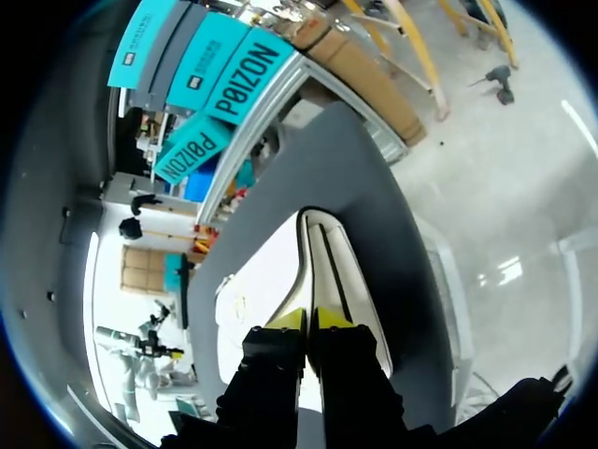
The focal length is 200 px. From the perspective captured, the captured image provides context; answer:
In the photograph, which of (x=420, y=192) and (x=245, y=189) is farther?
(x=245, y=189)

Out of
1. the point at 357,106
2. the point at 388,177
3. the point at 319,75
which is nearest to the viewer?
the point at 388,177

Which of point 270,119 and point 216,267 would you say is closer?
point 216,267

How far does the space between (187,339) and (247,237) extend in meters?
3.22

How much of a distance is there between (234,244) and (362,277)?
302mm

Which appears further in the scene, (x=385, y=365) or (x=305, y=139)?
(x=305, y=139)

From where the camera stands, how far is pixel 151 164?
99.06 inches

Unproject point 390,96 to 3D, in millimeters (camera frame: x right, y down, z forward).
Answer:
(314, -530, 594)

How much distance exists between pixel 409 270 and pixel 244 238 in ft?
0.93

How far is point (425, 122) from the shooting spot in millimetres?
797

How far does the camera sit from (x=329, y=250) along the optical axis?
14.4 cm

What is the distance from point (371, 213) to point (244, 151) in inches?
27.04

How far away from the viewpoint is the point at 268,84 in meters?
0.50

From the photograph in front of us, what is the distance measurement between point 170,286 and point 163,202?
91.00 inches

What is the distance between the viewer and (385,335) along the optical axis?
11.7 cm

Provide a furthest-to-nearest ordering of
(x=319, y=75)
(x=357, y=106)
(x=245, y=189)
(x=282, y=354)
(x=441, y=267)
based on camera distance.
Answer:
(x=245, y=189) > (x=441, y=267) > (x=357, y=106) > (x=319, y=75) > (x=282, y=354)

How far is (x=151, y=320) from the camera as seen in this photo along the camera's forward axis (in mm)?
1192

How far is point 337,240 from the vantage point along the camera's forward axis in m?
0.15

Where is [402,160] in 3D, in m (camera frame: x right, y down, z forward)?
(0.483, -0.377, 0.906)

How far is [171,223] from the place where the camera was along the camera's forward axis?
311.9 centimetres

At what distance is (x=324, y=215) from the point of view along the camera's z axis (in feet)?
0.51

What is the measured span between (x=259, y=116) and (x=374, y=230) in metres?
0.64

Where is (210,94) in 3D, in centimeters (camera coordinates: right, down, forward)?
(-32.1, -44.7, 46.9)
